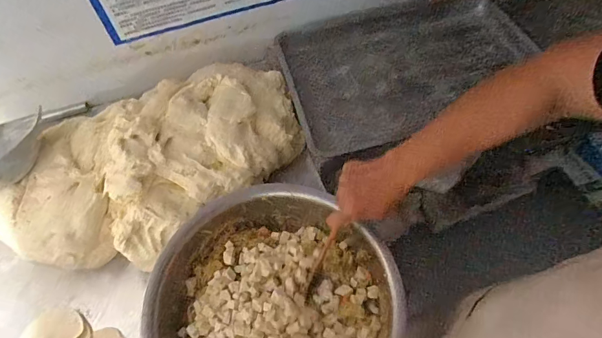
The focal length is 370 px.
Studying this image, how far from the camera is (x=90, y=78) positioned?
0.893m

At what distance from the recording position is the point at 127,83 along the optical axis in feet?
3.049

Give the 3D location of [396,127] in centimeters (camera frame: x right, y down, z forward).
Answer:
(21.5, -9.3, 83.8)

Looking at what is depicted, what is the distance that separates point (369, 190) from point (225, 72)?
0.476 m

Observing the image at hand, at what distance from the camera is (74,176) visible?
68.0 cm

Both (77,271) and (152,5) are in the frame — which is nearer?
(77,271)

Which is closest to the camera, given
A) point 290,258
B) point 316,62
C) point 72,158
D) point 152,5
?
point 290,258

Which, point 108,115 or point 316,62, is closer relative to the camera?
point 108,115

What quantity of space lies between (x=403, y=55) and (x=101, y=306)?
2.879 ft

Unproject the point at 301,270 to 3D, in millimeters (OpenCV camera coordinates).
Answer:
(1, 167, 606)

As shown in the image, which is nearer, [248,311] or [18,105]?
[248,311]

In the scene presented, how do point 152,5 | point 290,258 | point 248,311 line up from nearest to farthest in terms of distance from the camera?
point 248,311
point 290,258
point 152,5

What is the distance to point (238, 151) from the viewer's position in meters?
0.736

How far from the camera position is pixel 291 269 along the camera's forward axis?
0.608 meters

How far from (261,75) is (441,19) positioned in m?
0.517

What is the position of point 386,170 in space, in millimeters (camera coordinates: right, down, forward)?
(116, 2, 507)

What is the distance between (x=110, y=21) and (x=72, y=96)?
23.9cm

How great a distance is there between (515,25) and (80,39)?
1.004 metres

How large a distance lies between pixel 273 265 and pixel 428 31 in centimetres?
74.0

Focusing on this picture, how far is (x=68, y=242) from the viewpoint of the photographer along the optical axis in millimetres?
655

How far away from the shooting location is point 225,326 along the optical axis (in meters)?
0.560

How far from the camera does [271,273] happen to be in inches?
23.80

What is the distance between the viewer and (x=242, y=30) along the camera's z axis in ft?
3.098
